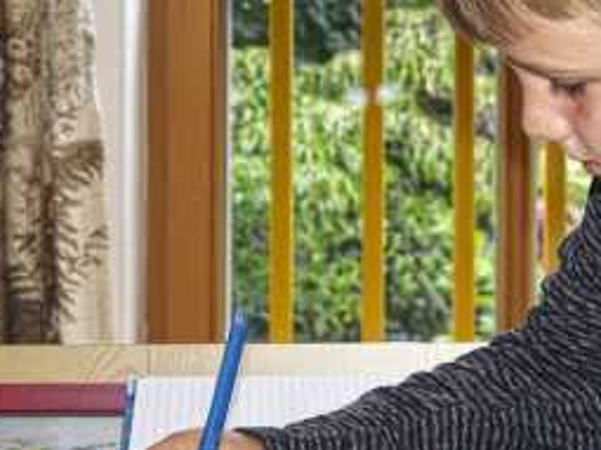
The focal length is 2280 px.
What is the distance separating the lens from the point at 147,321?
3038 millimetres

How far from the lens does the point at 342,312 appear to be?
11.1ft

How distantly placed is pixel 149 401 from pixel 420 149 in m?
1.99

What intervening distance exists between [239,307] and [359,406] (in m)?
2.04

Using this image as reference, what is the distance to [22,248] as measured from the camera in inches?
104

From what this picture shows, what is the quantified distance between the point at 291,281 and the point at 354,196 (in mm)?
165

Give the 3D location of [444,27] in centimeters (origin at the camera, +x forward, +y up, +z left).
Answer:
(329, 29, -21)

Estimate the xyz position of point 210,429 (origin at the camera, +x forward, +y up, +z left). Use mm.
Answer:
(1146, -103, 45)

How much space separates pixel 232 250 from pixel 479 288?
0.39 meters

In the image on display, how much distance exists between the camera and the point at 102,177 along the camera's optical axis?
104 inches

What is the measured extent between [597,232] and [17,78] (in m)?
1.44

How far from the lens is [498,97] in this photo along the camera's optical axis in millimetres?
3212

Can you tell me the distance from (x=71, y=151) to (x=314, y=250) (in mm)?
791

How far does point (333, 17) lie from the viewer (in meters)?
3.30

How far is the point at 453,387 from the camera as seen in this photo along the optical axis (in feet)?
4.25

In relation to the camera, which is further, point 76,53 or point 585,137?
point 76,53

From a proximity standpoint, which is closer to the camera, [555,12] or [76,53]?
[555,12]

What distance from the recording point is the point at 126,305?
2877mm

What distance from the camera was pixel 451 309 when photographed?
11.1ft

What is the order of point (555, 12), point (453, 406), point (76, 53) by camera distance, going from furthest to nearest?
point (76, 53) → point (453, 406) → point (555, 12)

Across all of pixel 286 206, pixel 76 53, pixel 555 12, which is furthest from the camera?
pixel 286 206

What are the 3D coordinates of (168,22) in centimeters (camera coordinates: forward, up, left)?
(297, 26, 17)

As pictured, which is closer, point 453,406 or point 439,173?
point 453,406
